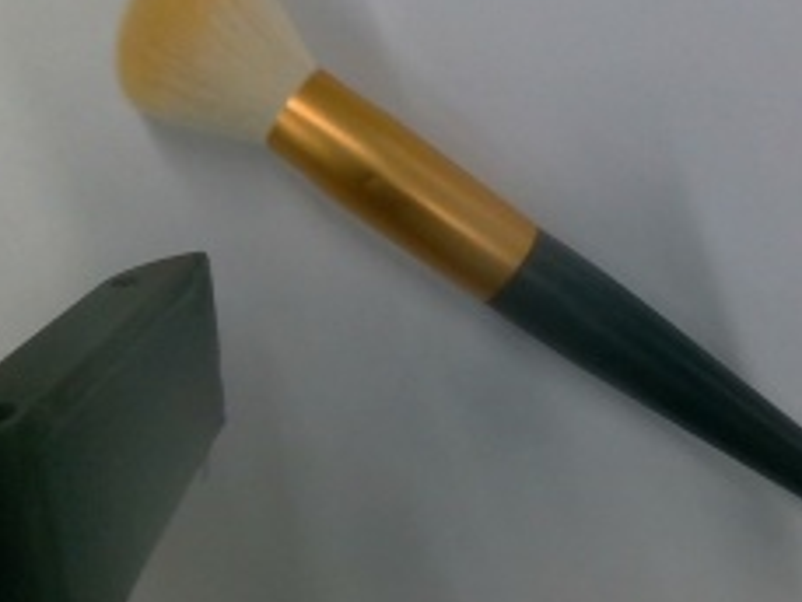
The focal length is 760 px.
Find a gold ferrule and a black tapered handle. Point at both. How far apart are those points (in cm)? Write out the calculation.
Gold ferrule: pixel (386, 176), depth ≈ 12.6 cm
Black tapered handle: pixel (562, 299), depth ≈ 13.4 cm
Difference across the image ≈ 3.6 cm
Depth difference = 13.4 - 12.6 = 0.8 cm
Distance = √(difference across the image² + depth difference²) = √(3.6² + 0.8²) = 3.7 cm
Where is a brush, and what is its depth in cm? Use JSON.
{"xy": [222, 71], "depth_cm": 11.6}
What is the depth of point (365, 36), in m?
0.140
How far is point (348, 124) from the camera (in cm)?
12.3
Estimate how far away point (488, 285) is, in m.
0.133
